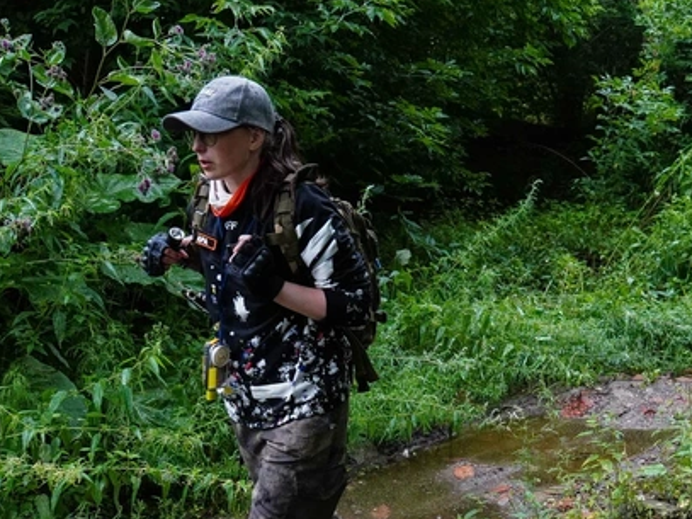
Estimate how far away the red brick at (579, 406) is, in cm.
537.9
